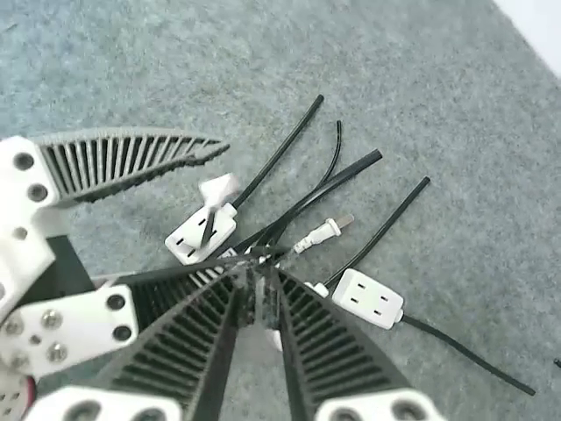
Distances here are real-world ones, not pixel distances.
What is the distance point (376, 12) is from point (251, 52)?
0.418 feet

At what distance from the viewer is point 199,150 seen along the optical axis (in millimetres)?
154

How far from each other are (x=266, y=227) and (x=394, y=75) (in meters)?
0.18

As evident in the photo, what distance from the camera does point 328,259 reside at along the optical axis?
0.32 m

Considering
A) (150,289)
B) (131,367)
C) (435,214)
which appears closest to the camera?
(131,367)

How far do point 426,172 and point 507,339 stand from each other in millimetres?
154

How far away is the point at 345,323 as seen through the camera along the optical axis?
0.10 meters

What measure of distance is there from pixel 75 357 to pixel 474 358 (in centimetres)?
29.6

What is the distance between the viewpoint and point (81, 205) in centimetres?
30.1

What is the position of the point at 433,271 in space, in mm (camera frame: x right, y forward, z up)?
(121, 331, -50)

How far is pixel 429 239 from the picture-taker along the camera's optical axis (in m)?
0.34

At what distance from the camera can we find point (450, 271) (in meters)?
0.33

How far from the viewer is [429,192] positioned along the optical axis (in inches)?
13.57

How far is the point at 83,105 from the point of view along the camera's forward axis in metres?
0.32

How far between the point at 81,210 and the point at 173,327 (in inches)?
9.57

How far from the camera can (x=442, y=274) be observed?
1.088 feet

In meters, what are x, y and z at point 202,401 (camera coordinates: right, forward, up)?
(-0.018, 0.081, -0.039)

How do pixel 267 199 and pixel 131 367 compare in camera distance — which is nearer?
pixel 131 367

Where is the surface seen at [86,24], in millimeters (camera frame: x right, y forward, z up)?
(-169, 331, 156)

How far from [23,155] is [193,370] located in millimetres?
90

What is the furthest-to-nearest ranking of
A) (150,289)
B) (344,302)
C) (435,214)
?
(435,214)
(344,302)
(150,289)

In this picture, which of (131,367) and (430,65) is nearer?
(131,367)
